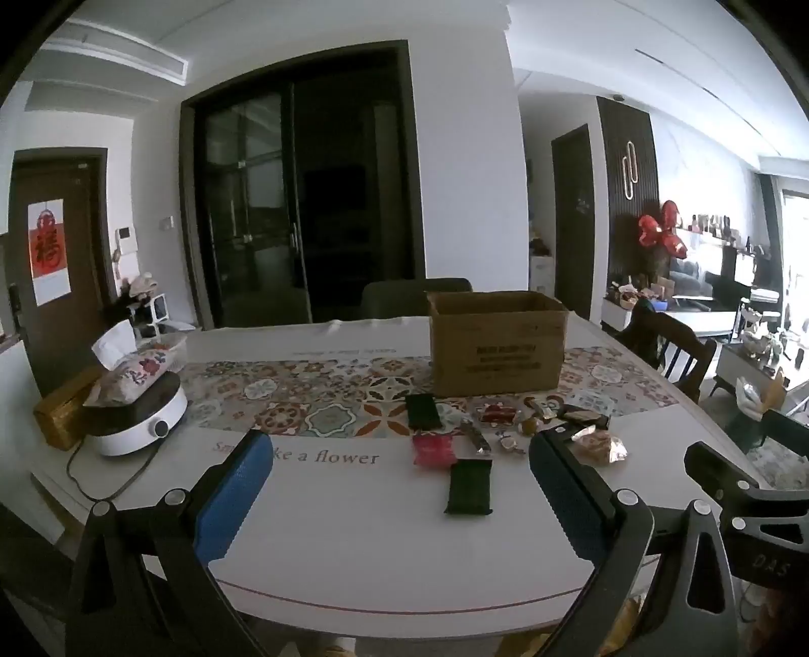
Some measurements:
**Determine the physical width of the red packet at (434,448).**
about 5 cm

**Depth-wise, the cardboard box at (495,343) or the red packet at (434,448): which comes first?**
the red packet

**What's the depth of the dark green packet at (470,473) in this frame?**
about 35 cm

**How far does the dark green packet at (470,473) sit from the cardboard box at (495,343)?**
about 22 cm

